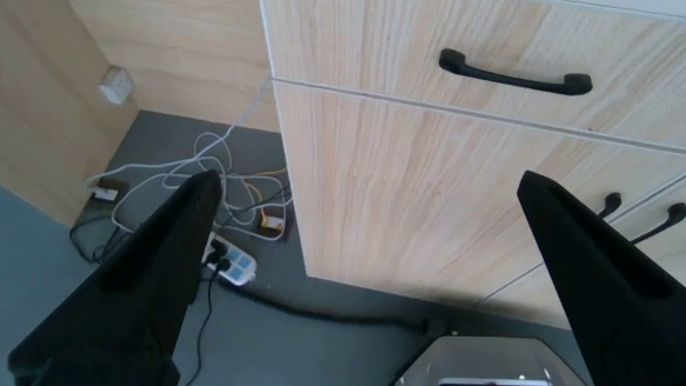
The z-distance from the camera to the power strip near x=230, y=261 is 97.7 cm.
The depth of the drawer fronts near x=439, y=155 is 44.2 cm.
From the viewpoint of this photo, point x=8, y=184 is 83.9 cm away.
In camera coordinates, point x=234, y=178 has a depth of 108.5 cm.
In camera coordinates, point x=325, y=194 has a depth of 57.0 cm.
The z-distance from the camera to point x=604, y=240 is 9.9 cm.
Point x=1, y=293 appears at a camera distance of 94.1 cm.
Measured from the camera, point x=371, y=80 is 36.2 cm away.
